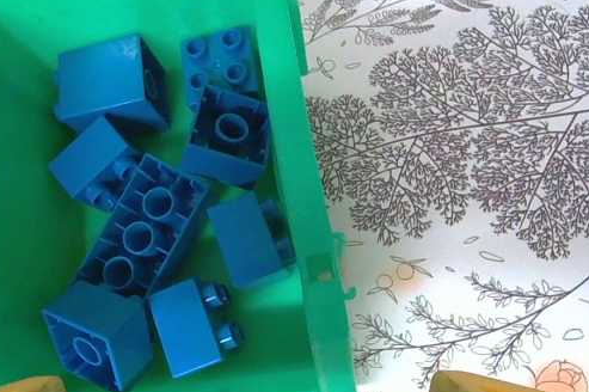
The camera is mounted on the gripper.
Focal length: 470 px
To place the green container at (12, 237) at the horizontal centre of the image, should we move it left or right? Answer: right
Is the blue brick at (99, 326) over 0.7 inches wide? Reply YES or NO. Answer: YES
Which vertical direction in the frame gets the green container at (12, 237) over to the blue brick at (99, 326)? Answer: down
